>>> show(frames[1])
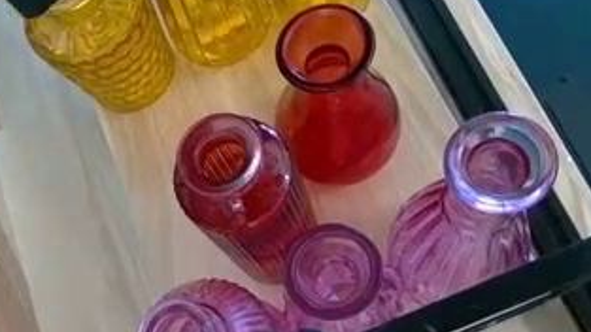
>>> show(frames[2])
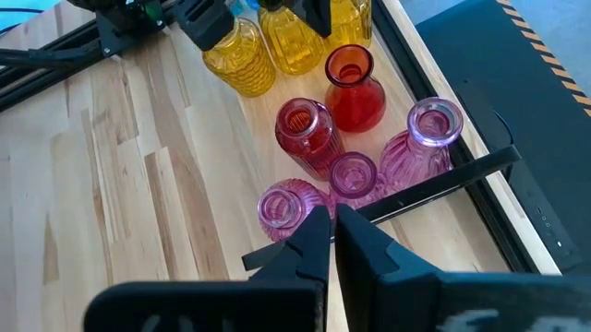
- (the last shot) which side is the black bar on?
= right
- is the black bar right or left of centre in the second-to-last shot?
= right
